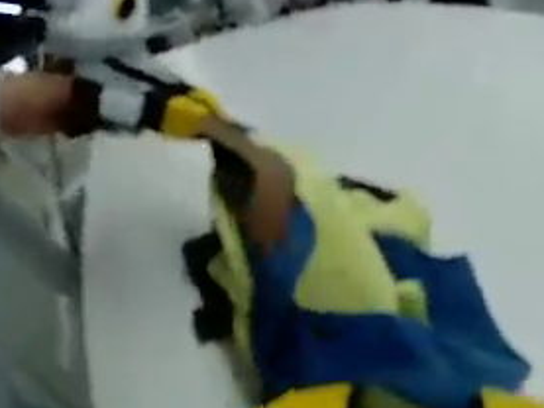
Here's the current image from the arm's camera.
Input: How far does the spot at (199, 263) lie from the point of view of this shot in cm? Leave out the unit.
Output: 27.3
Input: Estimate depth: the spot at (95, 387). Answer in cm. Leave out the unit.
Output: 23.5
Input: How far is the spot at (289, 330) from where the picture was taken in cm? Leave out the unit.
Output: 15.1
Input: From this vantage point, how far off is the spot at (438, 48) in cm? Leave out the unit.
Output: 71.6
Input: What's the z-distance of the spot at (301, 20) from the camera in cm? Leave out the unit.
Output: 148.8
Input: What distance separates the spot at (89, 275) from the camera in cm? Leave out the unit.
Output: 34.8
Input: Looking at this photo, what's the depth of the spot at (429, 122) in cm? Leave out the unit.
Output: 42.5
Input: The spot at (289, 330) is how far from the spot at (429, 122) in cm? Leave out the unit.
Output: 34.9
